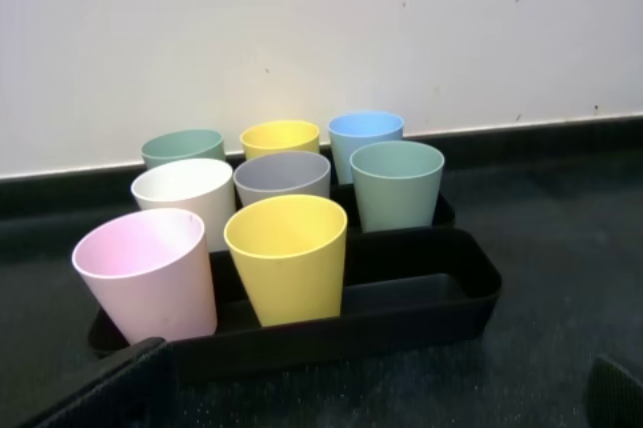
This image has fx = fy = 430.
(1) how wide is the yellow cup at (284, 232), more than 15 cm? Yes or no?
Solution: No.
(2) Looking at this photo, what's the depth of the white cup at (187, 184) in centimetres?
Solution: Around 35.3 cm.
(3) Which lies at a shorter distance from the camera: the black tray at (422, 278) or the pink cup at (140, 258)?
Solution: It's the pink cup.
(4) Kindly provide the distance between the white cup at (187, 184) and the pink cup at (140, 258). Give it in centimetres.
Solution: Close to 9.1 cm.
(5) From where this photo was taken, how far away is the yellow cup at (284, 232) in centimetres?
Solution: The depth is 28.9 cm.
